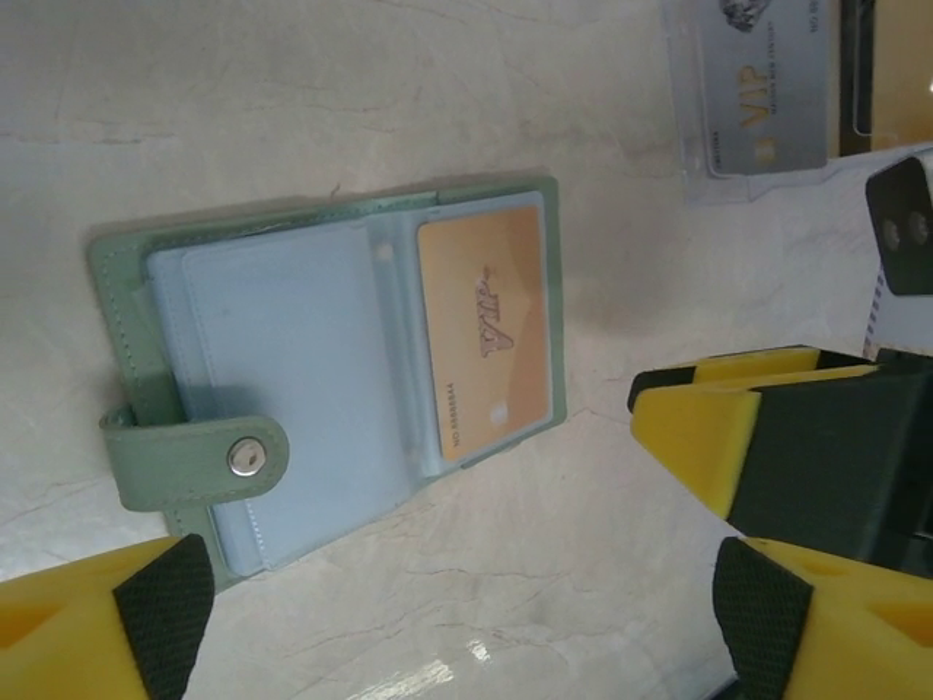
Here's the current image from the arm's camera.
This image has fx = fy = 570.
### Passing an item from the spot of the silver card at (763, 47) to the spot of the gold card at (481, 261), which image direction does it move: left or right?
Left

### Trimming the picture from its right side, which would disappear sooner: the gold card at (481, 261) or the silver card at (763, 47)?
The silver card

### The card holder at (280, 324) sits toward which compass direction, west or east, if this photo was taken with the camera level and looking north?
West

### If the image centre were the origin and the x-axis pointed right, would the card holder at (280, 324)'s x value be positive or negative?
Negative

